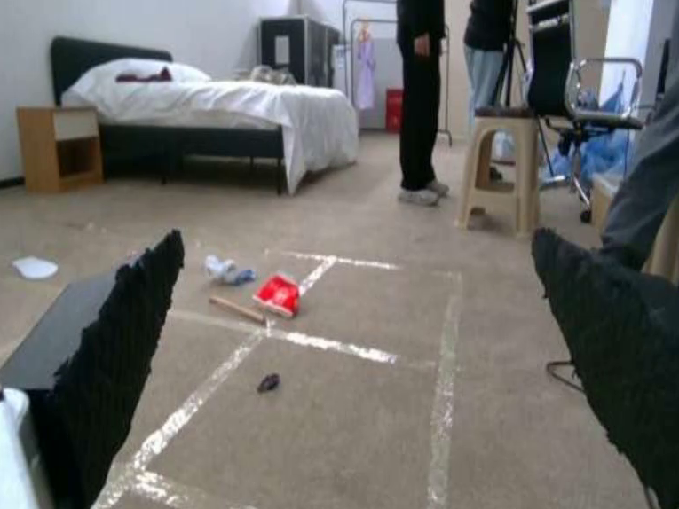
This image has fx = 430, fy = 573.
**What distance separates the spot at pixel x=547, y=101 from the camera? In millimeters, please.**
About 2578 millimeters

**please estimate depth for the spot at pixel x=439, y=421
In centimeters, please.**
About 93.6 centimeters

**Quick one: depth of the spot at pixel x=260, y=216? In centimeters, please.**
About 242.1 centimeters

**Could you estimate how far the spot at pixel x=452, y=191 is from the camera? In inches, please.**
About 122.8 inches

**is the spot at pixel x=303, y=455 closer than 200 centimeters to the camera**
Yes

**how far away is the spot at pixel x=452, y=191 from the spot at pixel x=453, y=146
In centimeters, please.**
About 275.0 centimeters

